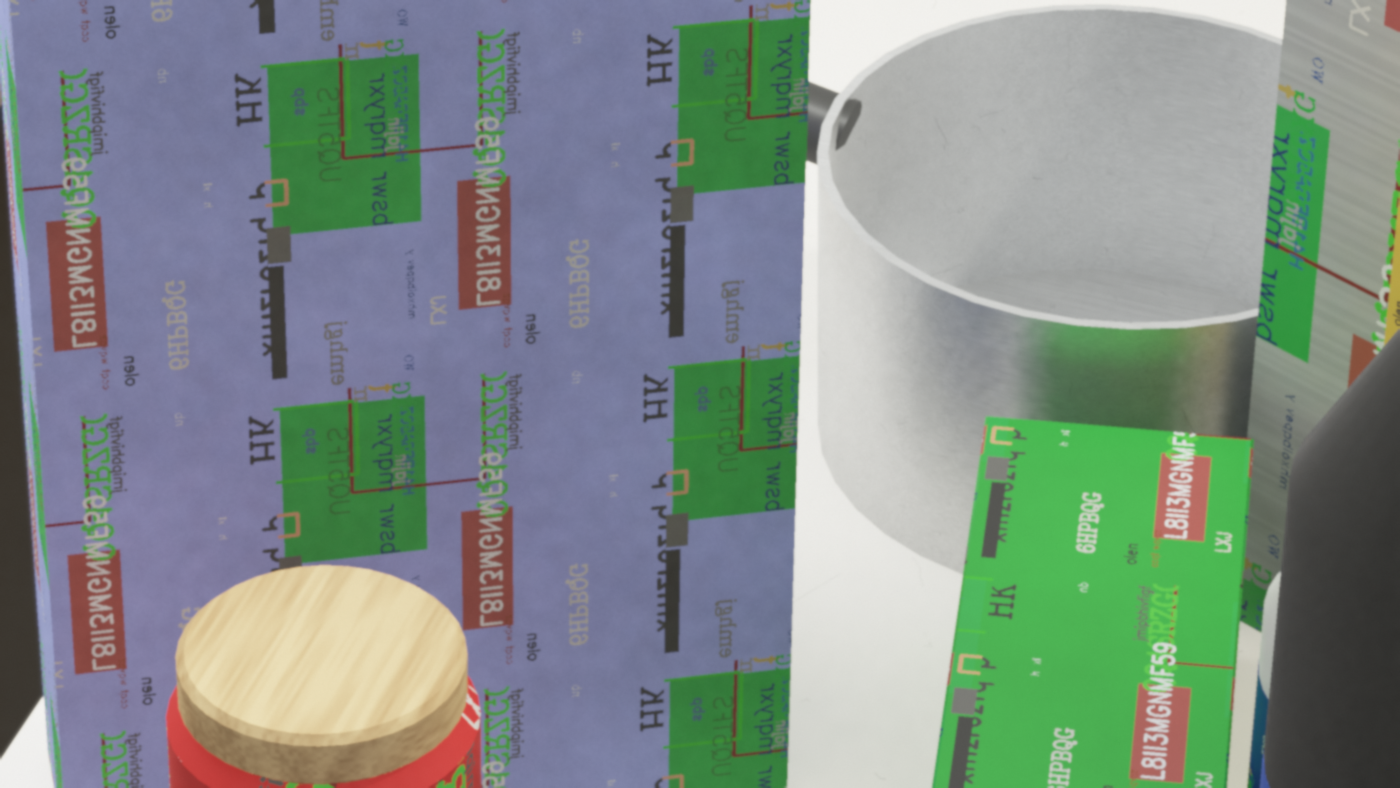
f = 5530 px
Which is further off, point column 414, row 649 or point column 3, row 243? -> Point column 3, row 243
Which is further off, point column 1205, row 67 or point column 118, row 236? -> Point column 1205, row 67
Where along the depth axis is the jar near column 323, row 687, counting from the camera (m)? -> 1.29 m
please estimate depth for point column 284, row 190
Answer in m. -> 1.34 m
